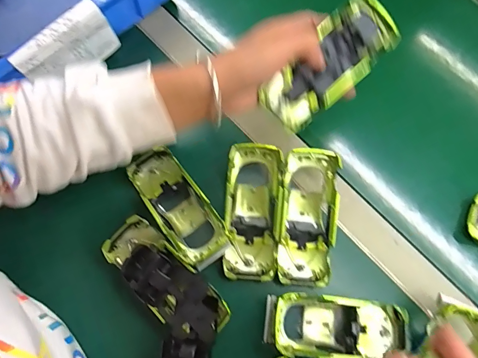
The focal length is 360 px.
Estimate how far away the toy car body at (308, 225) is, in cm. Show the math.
Opposite edges: (314, 147), (303, 286)
True span ≈ 14.0 cm
Span in pixels = √((314 - 303)² + (286 - 147)²) = 139 px
Depth = focal length × true span / span in pixels = 360 × 14.0 / 139 = 36.3 cm
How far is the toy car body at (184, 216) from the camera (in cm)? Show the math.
Opposite edges: (145, 152), (214, 262)
True span ≈ 13.3 cm
Span in pixels = √((214 - 145)² + (262 - 152)²) = 130 px
Depth = focal length × true span / span in pixels = 360 × 13.3 / 130 = 36.8 cm
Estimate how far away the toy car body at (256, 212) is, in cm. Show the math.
Opposite edges: (257, 143), (246, 280)
True span ≈ 14.0 cm
Span in pixels = √((257 - 246)² + (280 - 143)²) = 137 px
Depth = focal length × true span / span in pixels = 360 × 14.0 / 137 = 36.8 cm
